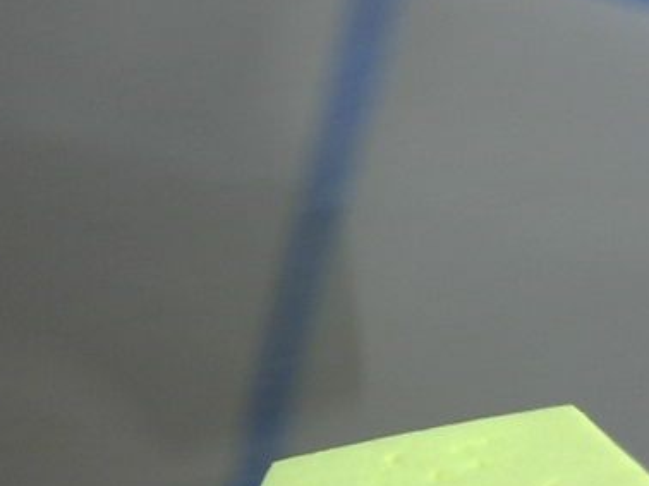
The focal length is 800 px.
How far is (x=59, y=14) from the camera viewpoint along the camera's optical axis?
23.6cm

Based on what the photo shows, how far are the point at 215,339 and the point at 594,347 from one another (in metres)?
0.116

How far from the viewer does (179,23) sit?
0.237 metres

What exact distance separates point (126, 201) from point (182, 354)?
0.047 metres

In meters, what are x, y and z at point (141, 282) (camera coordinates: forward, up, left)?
(0.237, -0.011, 0.052)

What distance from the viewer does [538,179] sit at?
0.789ft

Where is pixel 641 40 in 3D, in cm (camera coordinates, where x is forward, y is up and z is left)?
(24.1, 6.3, -9.8)

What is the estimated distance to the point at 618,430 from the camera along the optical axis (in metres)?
0.242

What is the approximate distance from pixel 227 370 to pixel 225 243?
0.037 meters

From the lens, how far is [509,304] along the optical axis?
0.240 metres

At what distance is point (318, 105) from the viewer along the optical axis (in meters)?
0.238

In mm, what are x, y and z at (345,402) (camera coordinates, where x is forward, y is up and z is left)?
(239, -48, -6)

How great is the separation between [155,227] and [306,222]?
0.142 feet

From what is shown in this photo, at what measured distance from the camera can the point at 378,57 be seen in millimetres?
239

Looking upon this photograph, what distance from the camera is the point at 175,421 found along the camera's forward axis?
0.779 ft

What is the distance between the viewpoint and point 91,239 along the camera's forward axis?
0.237 metres

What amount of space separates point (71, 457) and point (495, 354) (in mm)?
127
